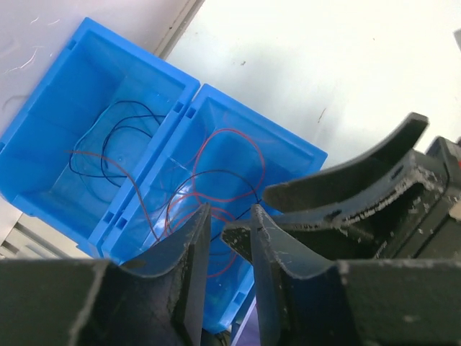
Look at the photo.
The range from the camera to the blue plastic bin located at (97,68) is 13.9 inches.
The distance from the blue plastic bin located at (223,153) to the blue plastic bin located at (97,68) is 7.7 inches.
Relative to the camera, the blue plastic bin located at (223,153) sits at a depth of 15.8 inches.
